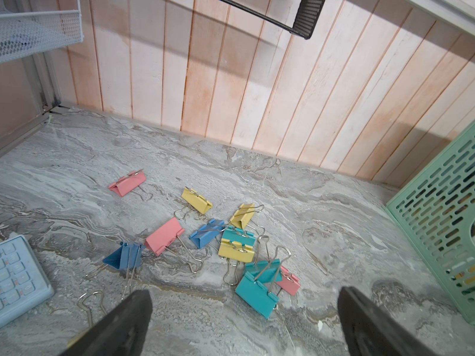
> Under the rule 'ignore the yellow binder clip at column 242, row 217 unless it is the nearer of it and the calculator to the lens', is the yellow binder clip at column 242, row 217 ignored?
Yes.
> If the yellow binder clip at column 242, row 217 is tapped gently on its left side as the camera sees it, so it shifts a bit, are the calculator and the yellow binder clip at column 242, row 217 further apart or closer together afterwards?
Further apart.
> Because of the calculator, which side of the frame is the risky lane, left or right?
Left.
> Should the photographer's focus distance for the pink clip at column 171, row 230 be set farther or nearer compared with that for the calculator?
Farther.
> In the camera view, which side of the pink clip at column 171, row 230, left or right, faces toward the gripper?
Right.
